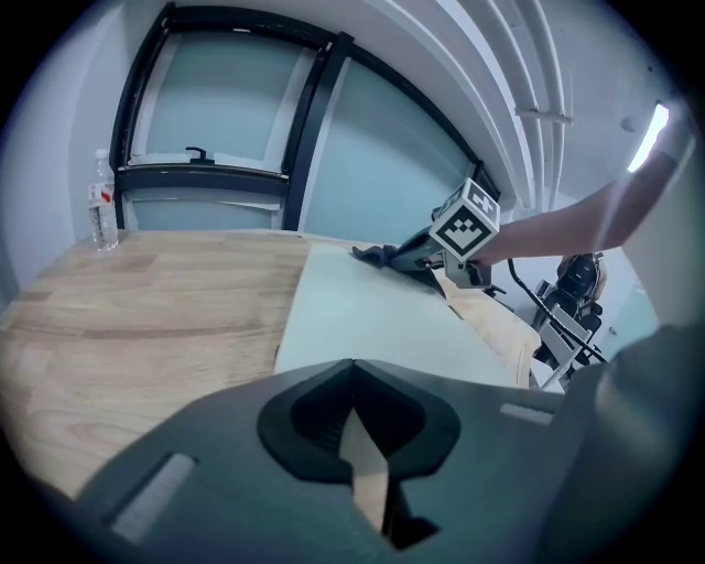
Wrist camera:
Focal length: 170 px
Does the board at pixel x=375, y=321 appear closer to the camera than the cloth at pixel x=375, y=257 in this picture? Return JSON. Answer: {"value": true}
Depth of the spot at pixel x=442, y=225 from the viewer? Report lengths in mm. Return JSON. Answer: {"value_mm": 196}
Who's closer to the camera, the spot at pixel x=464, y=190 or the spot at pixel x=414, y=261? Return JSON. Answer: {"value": "spot at pixel x=464, y=190"}
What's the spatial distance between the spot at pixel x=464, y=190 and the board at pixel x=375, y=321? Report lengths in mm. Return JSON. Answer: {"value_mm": 194}
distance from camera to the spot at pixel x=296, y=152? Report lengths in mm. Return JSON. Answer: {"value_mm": 633}
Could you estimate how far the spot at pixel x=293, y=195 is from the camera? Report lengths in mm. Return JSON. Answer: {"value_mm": 733}
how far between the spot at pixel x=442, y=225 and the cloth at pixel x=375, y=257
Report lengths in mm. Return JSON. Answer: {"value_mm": 157}
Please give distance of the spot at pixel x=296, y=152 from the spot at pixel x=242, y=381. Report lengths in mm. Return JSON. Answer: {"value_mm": 865}
